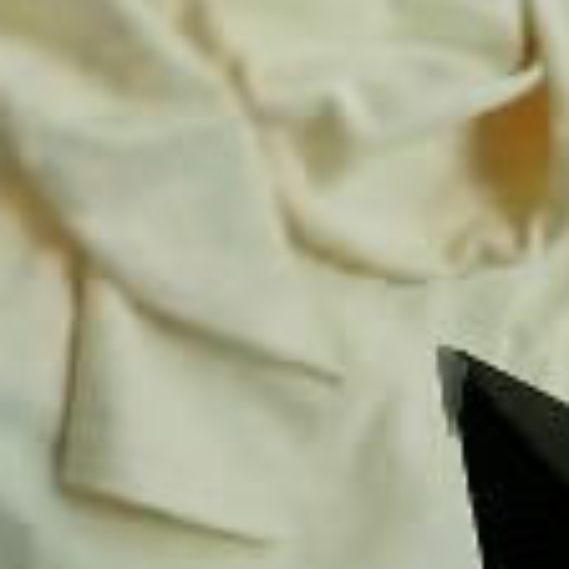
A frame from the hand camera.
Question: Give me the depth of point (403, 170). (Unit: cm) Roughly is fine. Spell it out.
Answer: Forty-six centimetres.

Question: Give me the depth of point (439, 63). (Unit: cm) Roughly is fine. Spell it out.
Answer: Forty-five centimetres.

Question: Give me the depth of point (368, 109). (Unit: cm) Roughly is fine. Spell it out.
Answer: Forty-three centimetres.

